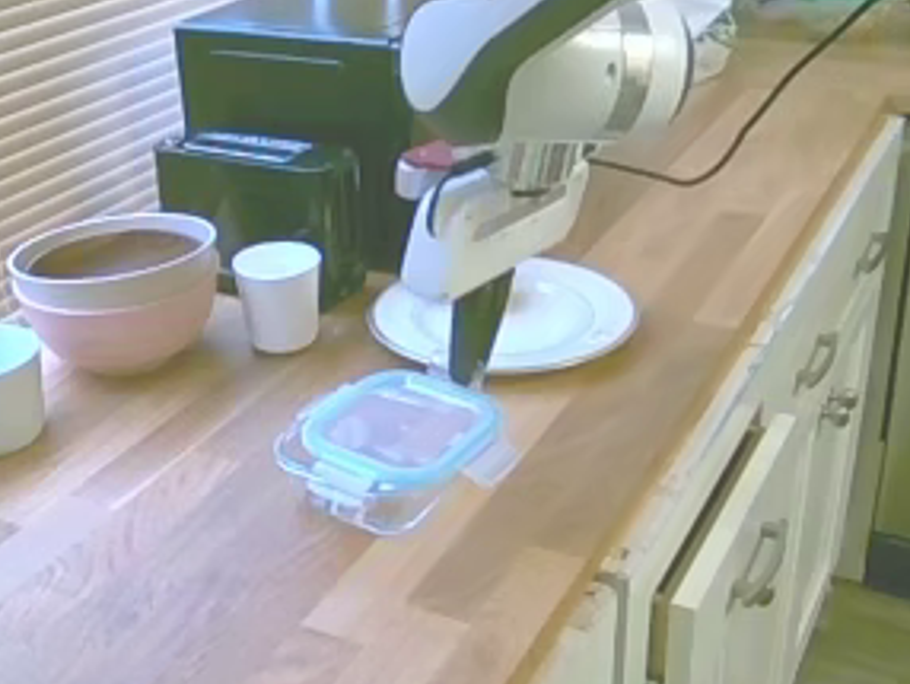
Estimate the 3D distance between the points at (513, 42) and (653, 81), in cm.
11.9
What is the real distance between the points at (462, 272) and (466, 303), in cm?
7.8
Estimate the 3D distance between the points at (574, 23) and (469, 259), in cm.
24.7
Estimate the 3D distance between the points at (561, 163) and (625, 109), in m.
0.120
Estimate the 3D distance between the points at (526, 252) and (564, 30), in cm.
30.4
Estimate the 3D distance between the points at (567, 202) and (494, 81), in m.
0.283
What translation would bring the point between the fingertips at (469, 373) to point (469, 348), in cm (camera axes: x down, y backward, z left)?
-2.0, 2.4, 0.2
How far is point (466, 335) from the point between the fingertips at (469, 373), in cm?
4.1
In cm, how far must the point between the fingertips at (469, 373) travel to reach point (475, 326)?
5.3
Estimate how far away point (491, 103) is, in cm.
70.1
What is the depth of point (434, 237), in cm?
83.0
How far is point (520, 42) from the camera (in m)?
0.655
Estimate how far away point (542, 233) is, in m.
0.936
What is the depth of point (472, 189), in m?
0.839
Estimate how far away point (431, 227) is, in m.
0.825
